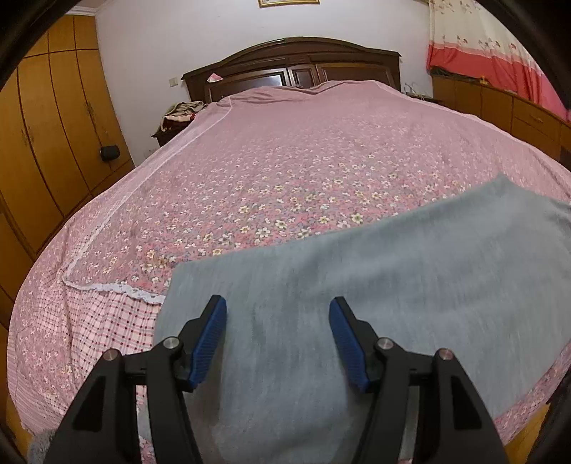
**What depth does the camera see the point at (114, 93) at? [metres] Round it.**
approx. 1.6 m

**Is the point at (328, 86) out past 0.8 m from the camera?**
yes

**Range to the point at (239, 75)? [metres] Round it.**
approx. 1.7 m

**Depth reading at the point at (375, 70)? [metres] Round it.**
approx. 1.6 m

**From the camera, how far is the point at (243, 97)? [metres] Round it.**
approx. 1.4 m

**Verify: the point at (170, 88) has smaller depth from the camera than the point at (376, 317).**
no

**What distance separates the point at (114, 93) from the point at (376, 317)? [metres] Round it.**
approx. 3.1 m

